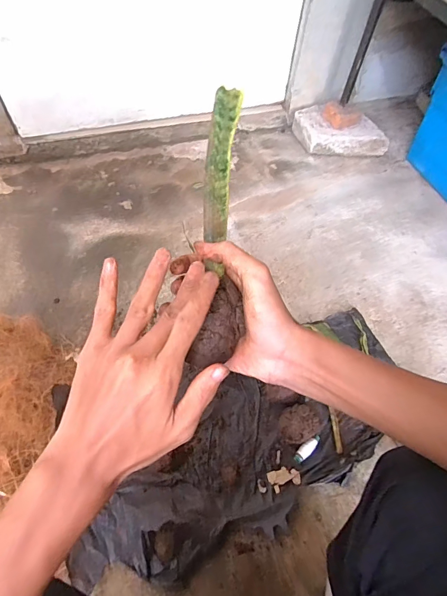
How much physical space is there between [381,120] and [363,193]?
36.6cm

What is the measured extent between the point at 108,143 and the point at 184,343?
3.477 feet

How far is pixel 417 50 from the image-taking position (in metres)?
1.094

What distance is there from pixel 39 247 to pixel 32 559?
0.827m

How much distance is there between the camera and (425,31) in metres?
1.057

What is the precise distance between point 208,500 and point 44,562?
0.448m

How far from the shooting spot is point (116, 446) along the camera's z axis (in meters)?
0.246

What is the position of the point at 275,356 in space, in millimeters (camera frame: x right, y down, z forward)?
(40, 45, 287)

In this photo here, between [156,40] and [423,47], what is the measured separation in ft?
2.515

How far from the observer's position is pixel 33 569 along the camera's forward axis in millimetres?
210

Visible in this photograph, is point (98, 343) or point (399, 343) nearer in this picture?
point (98, 343)

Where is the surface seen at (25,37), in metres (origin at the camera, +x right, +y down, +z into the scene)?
(-0.471, -0.618, 0.888)

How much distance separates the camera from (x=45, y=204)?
980 millimetres

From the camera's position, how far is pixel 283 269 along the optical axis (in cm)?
89.0

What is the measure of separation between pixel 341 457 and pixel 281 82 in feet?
3.590

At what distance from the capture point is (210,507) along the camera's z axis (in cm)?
60.9

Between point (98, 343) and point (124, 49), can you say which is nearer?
point (98, 343)

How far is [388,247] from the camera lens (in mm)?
943

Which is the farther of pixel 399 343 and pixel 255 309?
pixel 399 343

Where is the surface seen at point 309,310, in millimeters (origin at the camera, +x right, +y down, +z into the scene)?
(189, 27, 819)

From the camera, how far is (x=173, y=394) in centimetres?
24.8

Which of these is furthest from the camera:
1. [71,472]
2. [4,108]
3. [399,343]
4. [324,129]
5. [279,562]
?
[324,129]

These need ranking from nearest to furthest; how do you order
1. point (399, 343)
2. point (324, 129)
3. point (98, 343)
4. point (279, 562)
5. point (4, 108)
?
point (98, 343) < point (279, 562) < point (399, 343) < point (4, 108) < point (324, 129)
